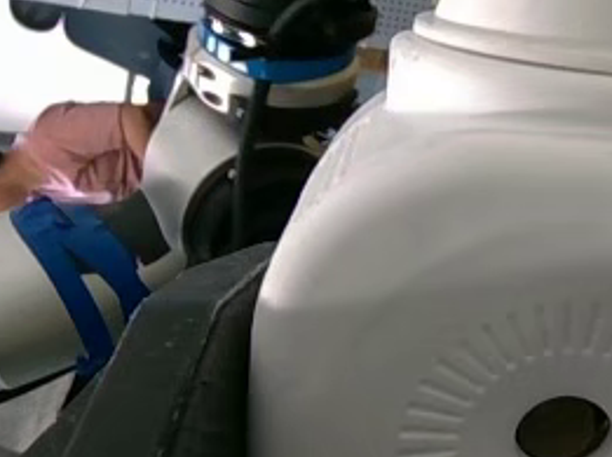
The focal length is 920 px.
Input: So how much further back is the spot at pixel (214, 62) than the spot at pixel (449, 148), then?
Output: Looks like 27.5 cm.
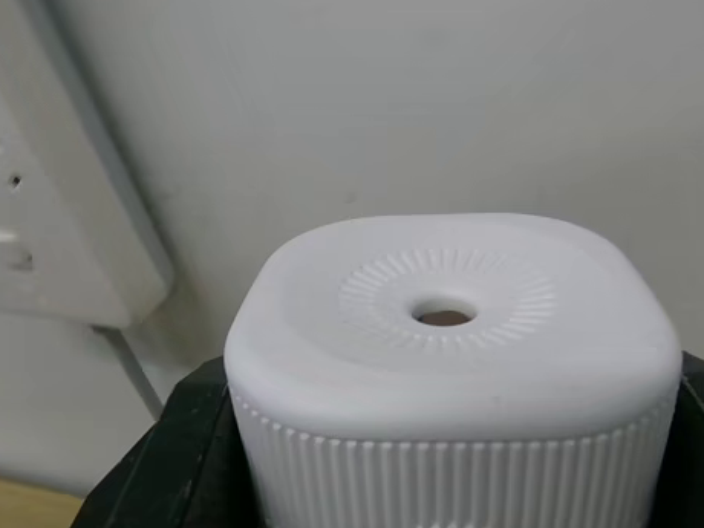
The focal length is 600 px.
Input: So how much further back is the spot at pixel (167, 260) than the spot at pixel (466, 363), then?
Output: Looks like 16.0 cm.
